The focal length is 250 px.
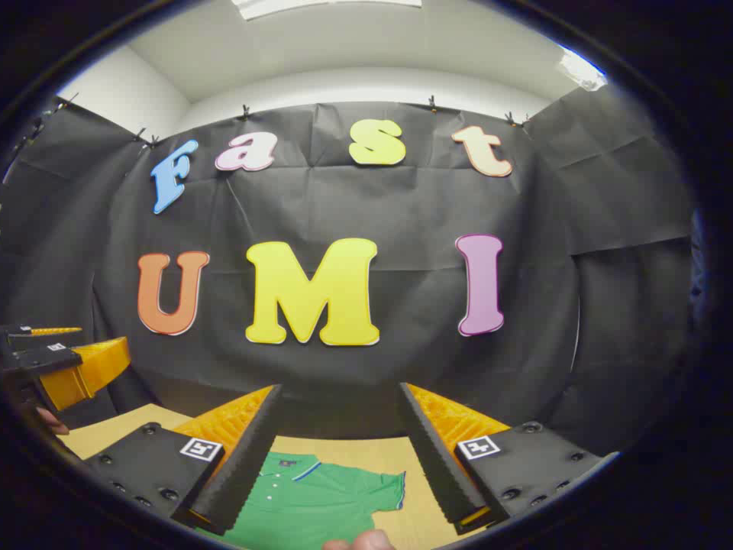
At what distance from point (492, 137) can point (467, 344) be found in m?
0.889

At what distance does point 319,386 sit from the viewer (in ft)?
1.820

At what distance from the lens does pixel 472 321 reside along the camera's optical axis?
609mm

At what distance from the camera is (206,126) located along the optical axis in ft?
2.200

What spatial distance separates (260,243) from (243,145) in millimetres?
457

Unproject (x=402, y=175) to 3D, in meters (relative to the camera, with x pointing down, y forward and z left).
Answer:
(-0.349, 0.696, -0.120)

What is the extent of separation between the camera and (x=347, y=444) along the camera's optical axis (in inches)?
20.41

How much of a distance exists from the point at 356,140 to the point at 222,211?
0.515 meters

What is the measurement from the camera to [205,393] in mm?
512

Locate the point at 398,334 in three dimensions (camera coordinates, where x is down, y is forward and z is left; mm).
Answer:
(169, 594, -82)

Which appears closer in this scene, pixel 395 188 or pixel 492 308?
pixel 492 308

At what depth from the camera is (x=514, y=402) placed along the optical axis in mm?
588

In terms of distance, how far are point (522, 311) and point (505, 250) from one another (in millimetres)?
214

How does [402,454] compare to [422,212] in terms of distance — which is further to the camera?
[422,212]

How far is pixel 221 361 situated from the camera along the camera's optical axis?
0.538m

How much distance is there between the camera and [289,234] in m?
0.631

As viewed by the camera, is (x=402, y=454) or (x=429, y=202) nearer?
(x=402, y=454)

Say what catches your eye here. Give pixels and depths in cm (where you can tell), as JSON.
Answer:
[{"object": "shirt", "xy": [314, 499]}, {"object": "wooden table", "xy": [371, 451], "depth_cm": 48.5}, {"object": "black cloth wall", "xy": [531, 321], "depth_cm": 62.1}]
